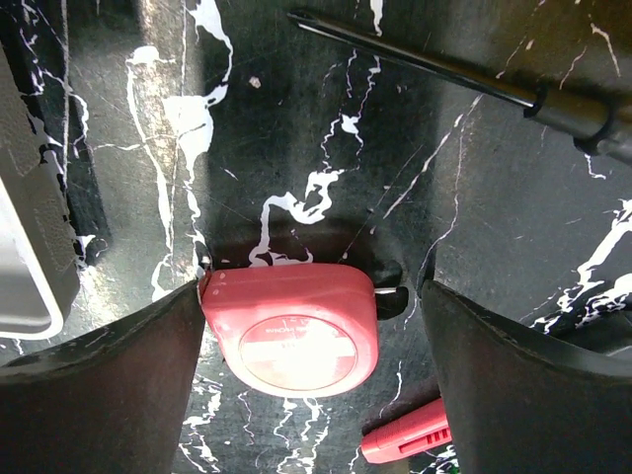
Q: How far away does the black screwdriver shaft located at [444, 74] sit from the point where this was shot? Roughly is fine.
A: 0.10 m
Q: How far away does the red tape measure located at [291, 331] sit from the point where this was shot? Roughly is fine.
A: 0.13 m
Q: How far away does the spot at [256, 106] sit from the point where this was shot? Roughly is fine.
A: 0.11 m
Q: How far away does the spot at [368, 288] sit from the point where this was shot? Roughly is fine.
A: 0.13 m
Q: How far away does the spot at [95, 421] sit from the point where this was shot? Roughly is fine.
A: 0.07 m
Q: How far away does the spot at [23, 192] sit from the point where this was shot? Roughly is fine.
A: 0.10 m
